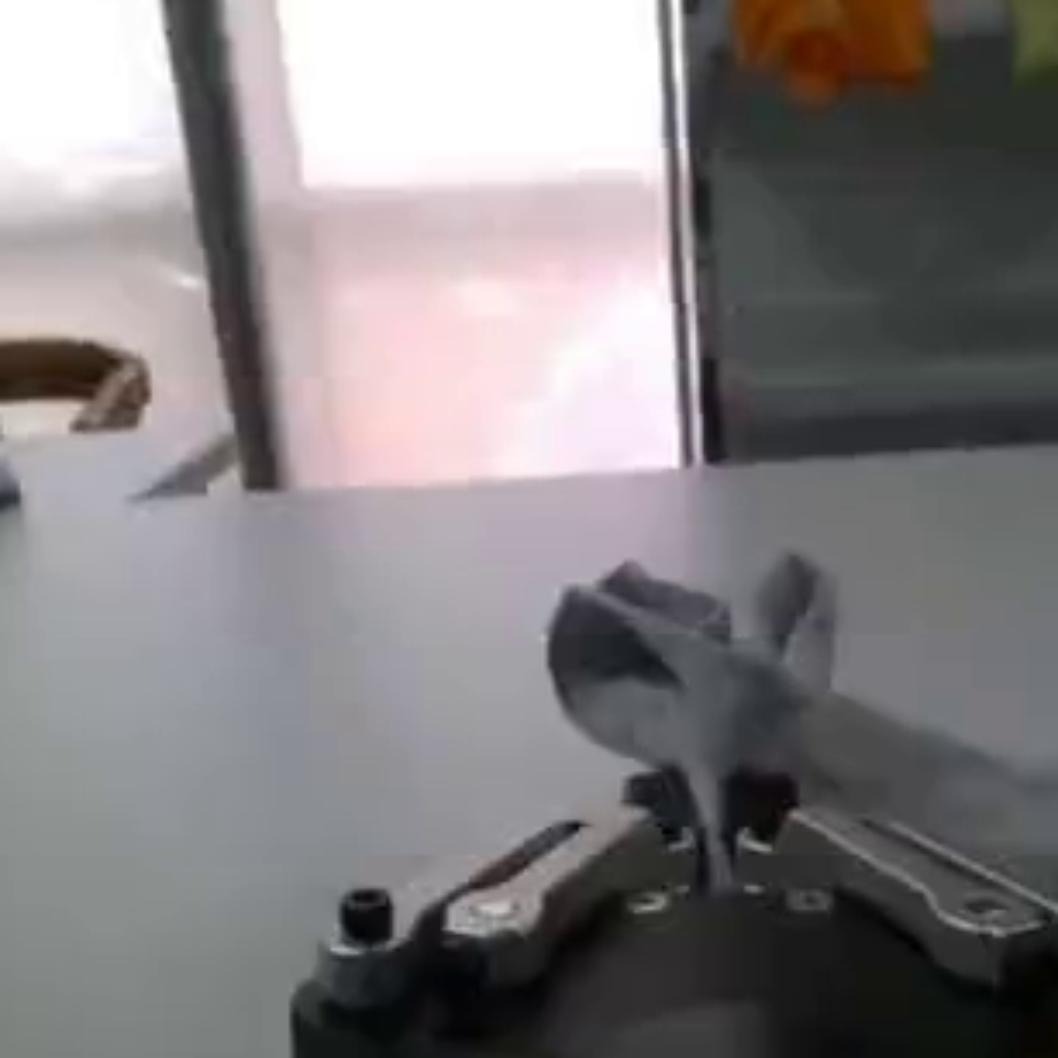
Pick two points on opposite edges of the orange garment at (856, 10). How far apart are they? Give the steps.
Real size ≈ 17.8 cm
Edges: (735, 10), (928, 10)
Size in pixels = 928 − 735 = 193 px
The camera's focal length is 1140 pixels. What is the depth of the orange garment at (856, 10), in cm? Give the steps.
Distance = focal length × real size ÷ size in pixels = 1140 × 17.8 ÷ 193 = 105.1 cm
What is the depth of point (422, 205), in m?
1.72
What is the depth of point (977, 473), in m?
0.59
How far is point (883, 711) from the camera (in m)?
0.36
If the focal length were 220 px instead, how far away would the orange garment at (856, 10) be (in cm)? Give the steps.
Distance = focal length × real size ÷ size in pixels = 220 × 17.8 ÷ 193 = 20.3 cm
